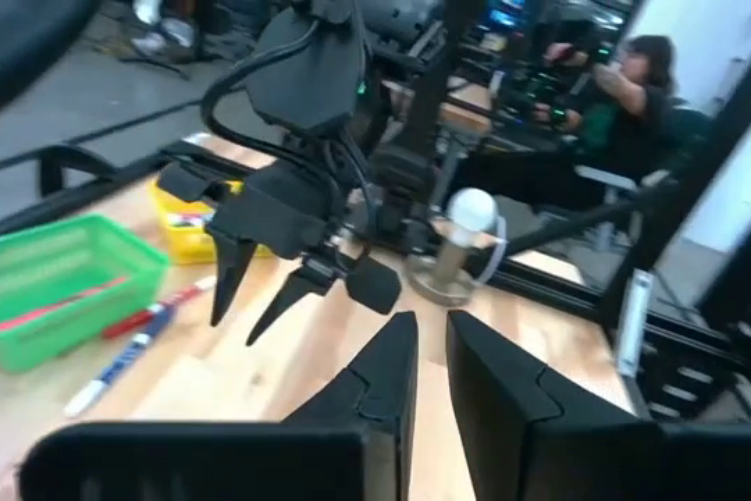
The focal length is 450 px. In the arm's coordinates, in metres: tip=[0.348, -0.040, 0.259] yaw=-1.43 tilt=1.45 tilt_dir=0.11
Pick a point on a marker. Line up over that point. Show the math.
Marker: pixel (92, 391)
Spot straight below the gripper: below the image
Offset right in the image ≈ -0.191 m
Offset up in the image ≈ 0.178 m
Image right, in the arm's axes = (cos(yaw), sin(yaw)) = (cos(-1.43), sin(-1.43)) = (0.140, -0.990)
Image up, in the arm's axes = (-sin(yaw), cos(yaw)) = (0.990, 0.140)
Move = offset right × image right + offset up × image up = -0.191 × (0.140, -0.990) + 0.178 × (0.990, 0.140) = (0.149, 0.214) m
Goal = tip + move = (0.348, -0.040) + (0.149, 0.214) = (0.497, 0.174) m
Distance to move = √(0.149² + 0.214²) = 0.261 m
Lined up before moving (within 0.02 m)? 0.261 ≥ 0.02, so no
